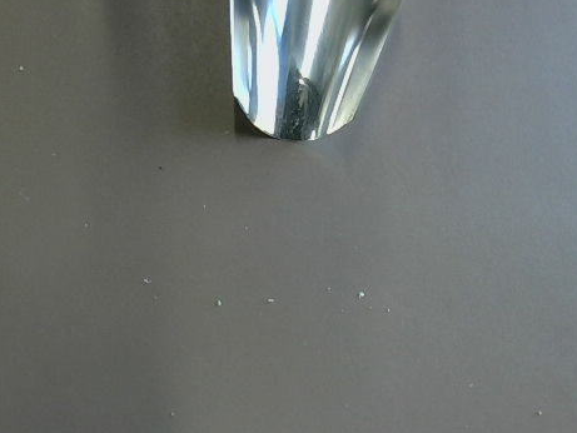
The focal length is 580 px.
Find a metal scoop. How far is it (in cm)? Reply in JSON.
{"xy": [314, 6], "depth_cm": 31.7}
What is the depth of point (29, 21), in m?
0.332
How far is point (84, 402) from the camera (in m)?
0.319
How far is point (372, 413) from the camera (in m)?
0.326
